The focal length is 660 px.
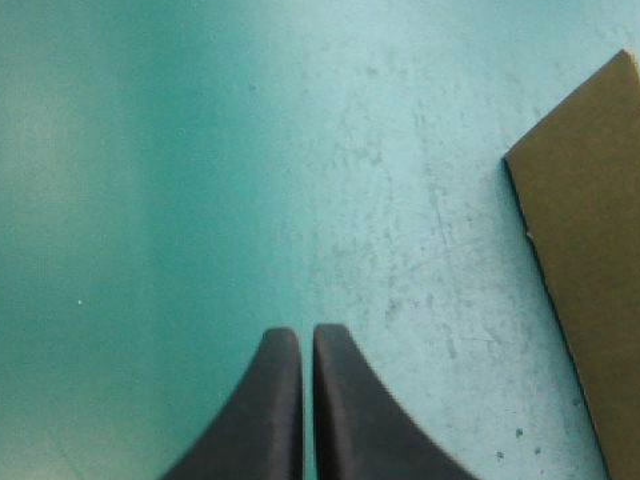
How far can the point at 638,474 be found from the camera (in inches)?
10.67

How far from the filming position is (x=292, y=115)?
34.1 centimetres

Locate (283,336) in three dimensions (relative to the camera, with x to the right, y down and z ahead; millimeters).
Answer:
(-6, 16, 112)

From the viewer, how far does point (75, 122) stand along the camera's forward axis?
0.341 m

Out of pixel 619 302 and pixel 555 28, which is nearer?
pixel 619 302

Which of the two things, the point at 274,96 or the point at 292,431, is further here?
the point at 274,96

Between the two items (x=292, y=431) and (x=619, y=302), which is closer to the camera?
(x=292, y=431)

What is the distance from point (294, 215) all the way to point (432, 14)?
13.7cm

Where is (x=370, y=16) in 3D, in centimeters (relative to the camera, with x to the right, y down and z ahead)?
(2.7, -12.3, 35.7)

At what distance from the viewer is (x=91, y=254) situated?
12.64 inches

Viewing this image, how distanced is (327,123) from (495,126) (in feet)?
0.281

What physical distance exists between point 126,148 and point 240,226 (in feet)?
0.244

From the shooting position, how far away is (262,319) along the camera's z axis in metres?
0.311

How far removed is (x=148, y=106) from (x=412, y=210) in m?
0.148

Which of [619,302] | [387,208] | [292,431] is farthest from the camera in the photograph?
[387,208]

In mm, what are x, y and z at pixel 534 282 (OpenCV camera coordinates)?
(100, 19, 315)

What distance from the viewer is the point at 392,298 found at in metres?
0.314

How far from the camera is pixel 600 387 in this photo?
285 millimetres

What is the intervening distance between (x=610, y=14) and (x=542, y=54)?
0.045 metres

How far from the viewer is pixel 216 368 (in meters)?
0.306

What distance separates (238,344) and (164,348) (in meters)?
0.034

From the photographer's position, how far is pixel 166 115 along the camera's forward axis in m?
0.341

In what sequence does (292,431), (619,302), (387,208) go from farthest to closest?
(387,208), (619,302), (292,431)
